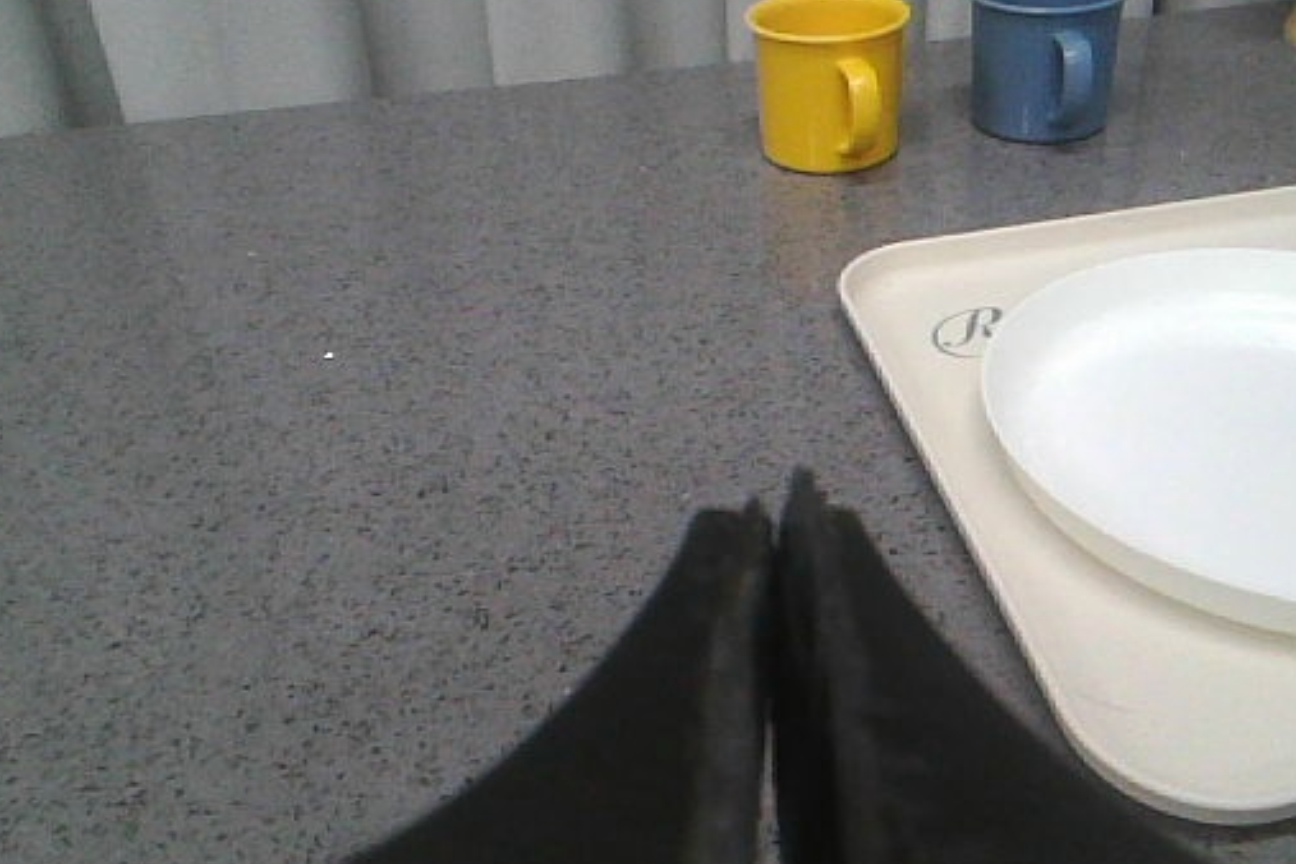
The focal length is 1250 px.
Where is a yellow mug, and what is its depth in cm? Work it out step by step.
Pixel: (826, 39)
Edge pixels: (757, 80), (901, 80)
Size in the image = 901 − 757 = 144 px
True size ≈ 6.7 cm
Depth = focal length × true size / size in the image = 1250 × 6.7 / 144 = 58.2 cm
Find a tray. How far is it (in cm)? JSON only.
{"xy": [1225, 722], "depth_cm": 29.8}
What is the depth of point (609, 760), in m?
0.072
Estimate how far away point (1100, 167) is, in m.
0.589
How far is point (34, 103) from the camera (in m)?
0.672
